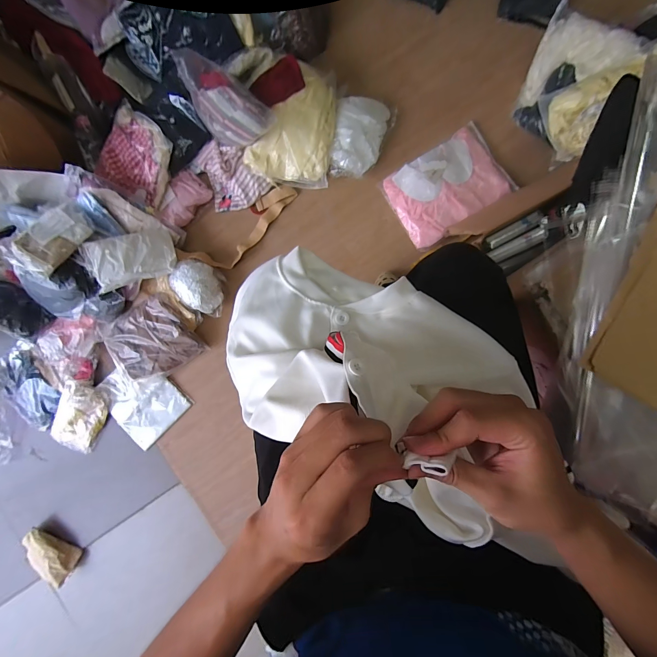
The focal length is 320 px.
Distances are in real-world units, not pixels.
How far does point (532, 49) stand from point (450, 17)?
0.255 meters

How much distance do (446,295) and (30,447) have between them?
4.672ft

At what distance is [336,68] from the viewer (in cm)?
95.5

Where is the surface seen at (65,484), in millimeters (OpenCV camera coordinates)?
(-909, 539, 1097)

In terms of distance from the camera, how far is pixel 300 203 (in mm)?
978

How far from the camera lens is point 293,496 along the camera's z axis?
0.641 ft

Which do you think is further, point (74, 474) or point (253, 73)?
point (74, 474)

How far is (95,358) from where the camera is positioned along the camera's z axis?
1.023m

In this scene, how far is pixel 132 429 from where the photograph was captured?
3.390 feet

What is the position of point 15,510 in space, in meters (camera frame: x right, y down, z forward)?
(-1.064, 0.619, 1.079)

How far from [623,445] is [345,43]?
119.4cm

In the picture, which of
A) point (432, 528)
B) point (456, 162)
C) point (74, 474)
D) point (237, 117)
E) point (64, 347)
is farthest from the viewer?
point (74, 474)

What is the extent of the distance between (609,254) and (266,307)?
1.306ft

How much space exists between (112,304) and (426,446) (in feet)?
3.272

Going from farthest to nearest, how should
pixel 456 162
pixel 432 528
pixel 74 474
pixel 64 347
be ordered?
pixel 74 474 > pixel 64 347 > pixel 456 162 > pixel 432 528

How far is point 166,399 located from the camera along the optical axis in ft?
3.351

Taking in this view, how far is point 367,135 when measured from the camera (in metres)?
0.908

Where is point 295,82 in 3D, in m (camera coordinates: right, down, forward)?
(-0.087, -0.643, 0.830)

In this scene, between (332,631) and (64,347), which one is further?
(64,347)

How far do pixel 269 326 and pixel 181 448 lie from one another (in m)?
0.850

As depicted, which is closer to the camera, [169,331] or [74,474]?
[169,331]

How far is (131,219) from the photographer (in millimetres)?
912

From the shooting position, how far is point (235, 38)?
90.0cm
